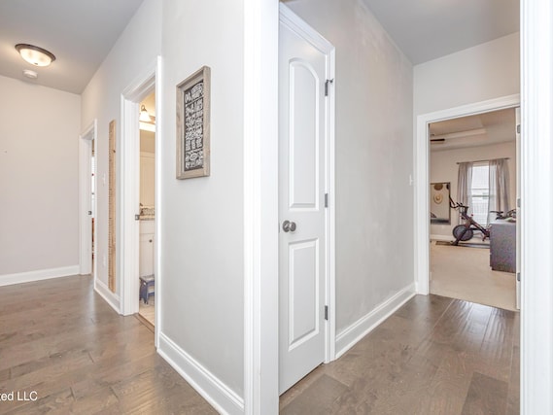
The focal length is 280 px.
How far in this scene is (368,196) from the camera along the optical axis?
7.92 ft

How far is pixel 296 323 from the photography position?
1610 mm

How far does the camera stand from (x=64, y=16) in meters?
2.37

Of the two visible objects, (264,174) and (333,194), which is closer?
(264,174)

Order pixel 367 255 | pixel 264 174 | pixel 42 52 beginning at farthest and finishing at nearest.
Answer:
pixel 42 52 > pixel 367 255 > pixel 264 174

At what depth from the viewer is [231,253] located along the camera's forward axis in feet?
4.45

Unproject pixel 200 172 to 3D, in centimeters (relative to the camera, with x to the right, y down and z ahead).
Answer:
(-42, -19, 151)

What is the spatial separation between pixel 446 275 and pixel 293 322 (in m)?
3.54

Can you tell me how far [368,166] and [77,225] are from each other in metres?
4.19

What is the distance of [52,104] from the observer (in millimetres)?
3786

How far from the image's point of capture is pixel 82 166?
13.0 feet

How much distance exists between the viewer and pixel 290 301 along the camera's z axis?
5.14 ft

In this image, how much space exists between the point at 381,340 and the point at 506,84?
9.10ft

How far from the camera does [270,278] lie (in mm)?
1303

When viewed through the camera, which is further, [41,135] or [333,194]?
[41,135]

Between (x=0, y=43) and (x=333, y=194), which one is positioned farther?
(x=0, y=43)

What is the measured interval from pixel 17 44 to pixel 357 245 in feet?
13.0

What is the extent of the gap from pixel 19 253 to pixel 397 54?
5277 millimetres

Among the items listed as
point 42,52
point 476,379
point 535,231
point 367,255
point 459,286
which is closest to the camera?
point 535,231

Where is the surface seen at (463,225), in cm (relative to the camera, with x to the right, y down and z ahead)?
(497, 49, 762)

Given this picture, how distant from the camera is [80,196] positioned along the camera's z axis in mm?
4017

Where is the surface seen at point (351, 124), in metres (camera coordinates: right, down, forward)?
(0.58, -0.64, 2.17)

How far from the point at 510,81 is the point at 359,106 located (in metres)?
1.76
